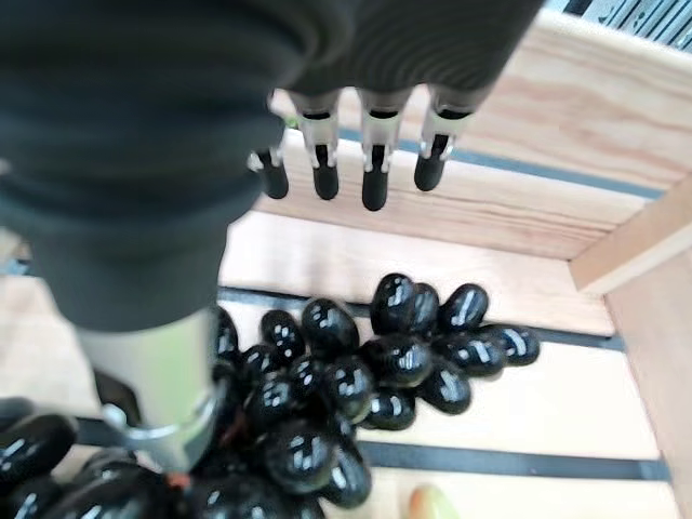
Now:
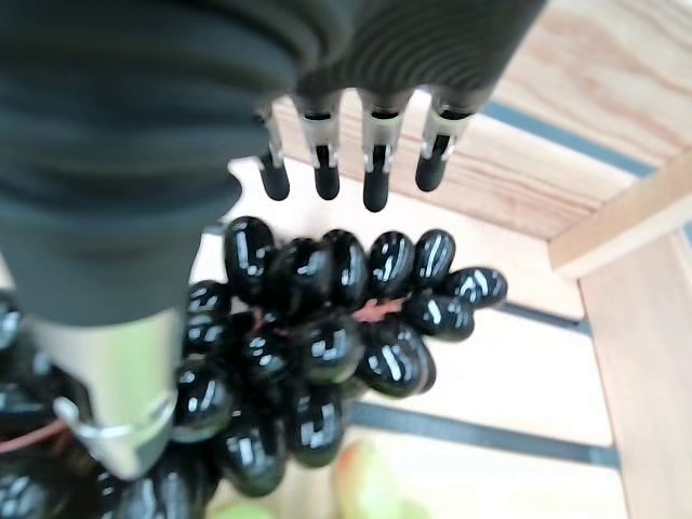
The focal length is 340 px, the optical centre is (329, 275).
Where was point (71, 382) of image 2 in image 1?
on the gripper
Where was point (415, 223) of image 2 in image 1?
[436, 264]
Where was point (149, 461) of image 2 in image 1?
on the gripper
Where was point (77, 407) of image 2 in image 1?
on the gripper
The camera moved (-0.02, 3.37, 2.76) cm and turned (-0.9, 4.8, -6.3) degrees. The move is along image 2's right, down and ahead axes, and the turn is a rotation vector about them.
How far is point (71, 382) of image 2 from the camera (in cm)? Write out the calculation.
Same point in image 1: it moves with the camera, so can't triangulate
Estimated depth ≈ 6.9 cm
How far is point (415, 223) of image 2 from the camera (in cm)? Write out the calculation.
Same point in image 1: (436, 264)
Lens distortion: small
With the camera's turn undone = (436, 264) rotated by (0.9, -4.8, 6.3) degrees = (406, 269)
Shift in y = 269 - 223 = 46 px
Pixels from centre = 269 - 275 = -6 px
Depth = (focal length · move down - pixels from centre · move ahead) / shift = (340 · 3.37 - (-6) · 2.76) / 46 = (1145.8 - (-16.56)) / 46 = 1162.36 / 46 = 25.3 cm
